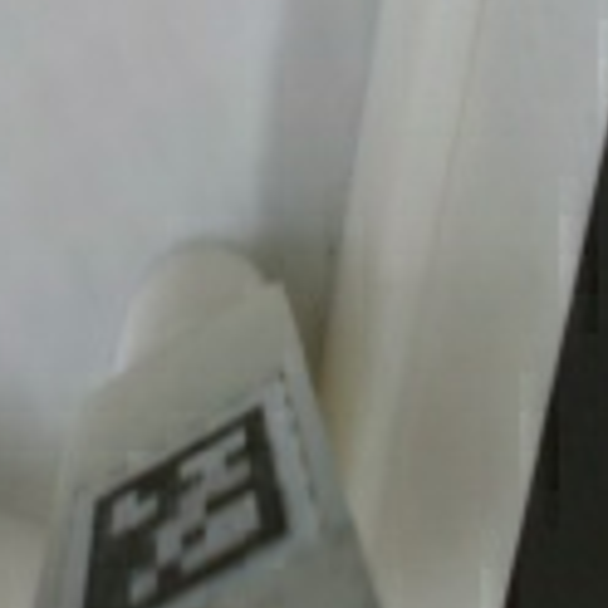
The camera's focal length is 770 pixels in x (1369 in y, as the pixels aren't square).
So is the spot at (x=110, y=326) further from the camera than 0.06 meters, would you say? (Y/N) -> Y
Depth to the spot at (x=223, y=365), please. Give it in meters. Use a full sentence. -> The camera sees the spot at (x=223, y=365) at a depth of 0.097 meters.
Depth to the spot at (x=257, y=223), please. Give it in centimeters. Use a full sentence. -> In camera coordinates, the spot at (x=257, y=223) has a depth of 13.2 centimeters.
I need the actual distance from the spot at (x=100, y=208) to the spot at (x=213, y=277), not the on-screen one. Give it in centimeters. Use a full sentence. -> The distance of the spot at (x=100, y=208) from the spot at (x=213, y=277) is about 2.1 centimeters.
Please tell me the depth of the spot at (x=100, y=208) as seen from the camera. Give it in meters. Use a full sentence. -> Seen from the camera, the spot at (x=100, y=208) lies at a depth of 0.127 meters.
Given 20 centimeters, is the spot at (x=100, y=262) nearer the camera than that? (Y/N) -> Y
